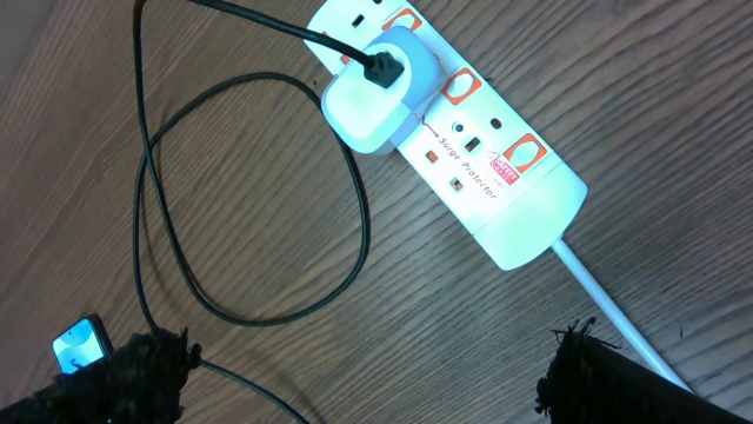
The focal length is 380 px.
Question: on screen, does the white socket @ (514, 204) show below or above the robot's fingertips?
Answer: above

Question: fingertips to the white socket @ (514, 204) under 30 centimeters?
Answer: yep

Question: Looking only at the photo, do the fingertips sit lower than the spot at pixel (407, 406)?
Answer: nope

